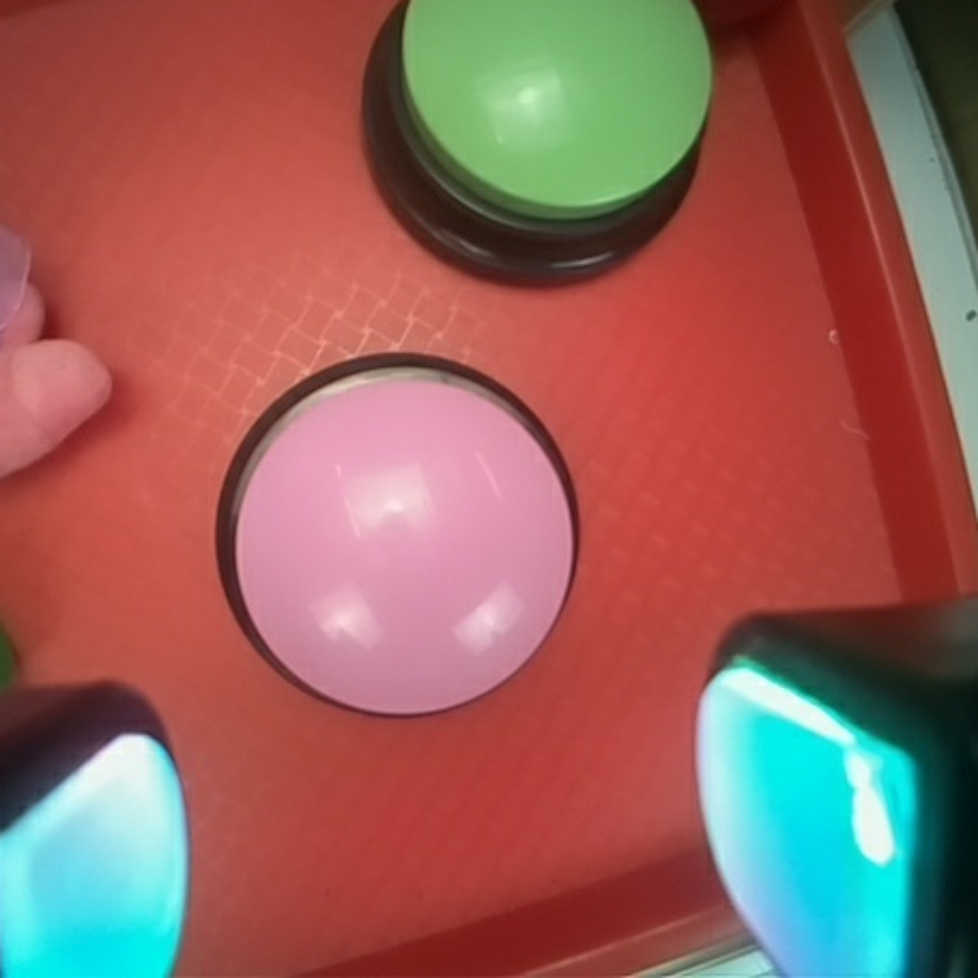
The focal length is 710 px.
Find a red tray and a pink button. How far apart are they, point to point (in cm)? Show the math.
Red tray: at (147, 106), depth ~ 17.9 cm
Pink button: at (400, 531), depth ~ 15.0 cm
Difference in the image plane ~ 12.8 cm
Depth difference = 17.9 - 15.0 = 2.9 cm
Straight-line distance = sqrt(difference in the image plane**2 + depth difference**2) = sqrt(12.8**2 + 2.9**2) = 13.1 cm
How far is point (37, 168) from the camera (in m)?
0.177
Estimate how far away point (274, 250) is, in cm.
18.2
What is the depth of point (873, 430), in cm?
19.3
